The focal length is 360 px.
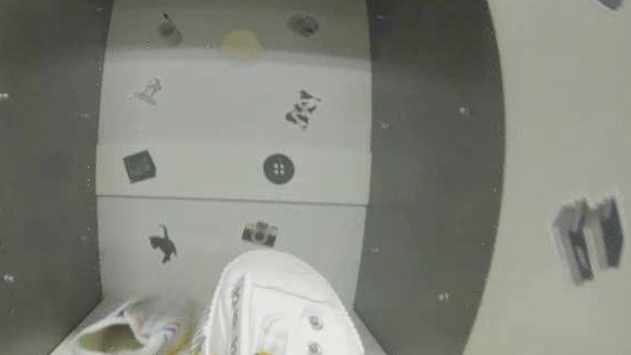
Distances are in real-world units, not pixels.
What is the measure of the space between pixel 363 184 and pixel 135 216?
29.3 centimetres

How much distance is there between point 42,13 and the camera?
0.226m

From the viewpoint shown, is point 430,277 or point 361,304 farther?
point 361,304

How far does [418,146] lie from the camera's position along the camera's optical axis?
1.138ft

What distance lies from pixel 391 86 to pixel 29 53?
1.234ft

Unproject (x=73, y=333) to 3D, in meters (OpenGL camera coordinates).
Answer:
(-0.256, -0.194, -0.292)

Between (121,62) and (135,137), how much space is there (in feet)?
0.390

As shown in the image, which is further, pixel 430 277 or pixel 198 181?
pixel 198 181

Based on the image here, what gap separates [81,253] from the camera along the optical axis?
13.35 inches

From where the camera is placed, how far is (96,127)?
383mm

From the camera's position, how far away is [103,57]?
0.384 metres

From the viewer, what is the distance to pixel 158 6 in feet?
1.319

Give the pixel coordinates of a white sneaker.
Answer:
(288,327)

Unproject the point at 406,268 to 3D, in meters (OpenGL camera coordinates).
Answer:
(0.095, -0.101, -0.348)

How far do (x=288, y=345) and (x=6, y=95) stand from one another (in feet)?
0.928

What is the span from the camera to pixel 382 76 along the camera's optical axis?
1.406 ft

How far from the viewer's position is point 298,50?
443 mm

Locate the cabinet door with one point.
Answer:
(601, 232)
